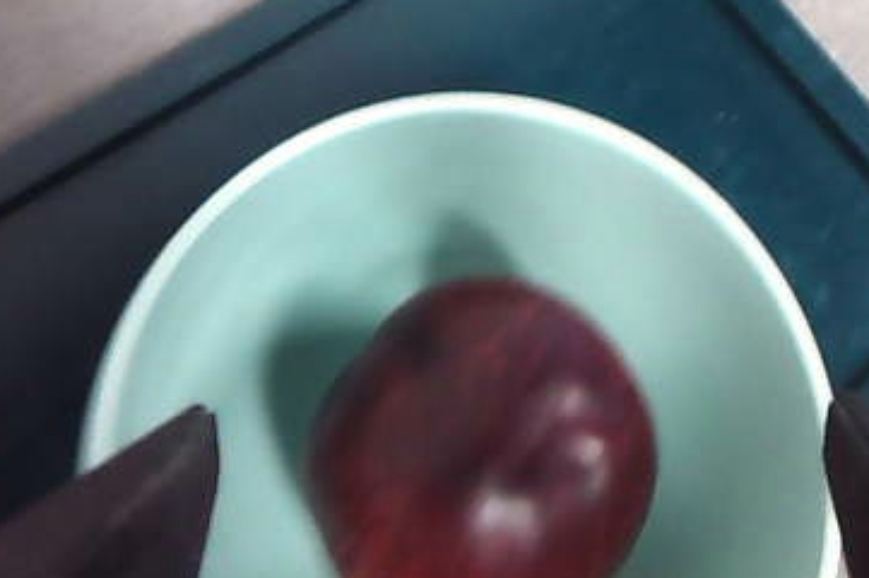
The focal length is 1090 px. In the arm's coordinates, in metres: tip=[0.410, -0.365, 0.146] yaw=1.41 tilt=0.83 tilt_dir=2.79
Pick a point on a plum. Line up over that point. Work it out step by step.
Plum: pixel (482, 466)
Where the gripper would land: (461, 507)
Offset right in the picture ≈ 0.003 m
Offset up in the picture ≈ 0.006 m
Picture right, in the arm's axes = (cos(yaw), sin(yaw)) = (cos(1.41), sin(1.41)) = (0.160, 0.987)
Picture up, in the arm's axes = (-sin(yaw), cos(yaw)) = (-0.987, 0.160)
Move = offset right × picture right + offset up × picture up = 0.003 × (0.160, 0.987) + 0.006 × (-0.987, 0.160) = (-0.005, 0.004) m
Goal = tip + move = (0.410, -0.365) + (-0.005, 0.004) = (0.405, -0.361) m
Length of the move = √((-0.005)² + 0.004²) = 0.006 m
Lined up before moving (within 0.02 m)? 0.006 < 0.02, so yes
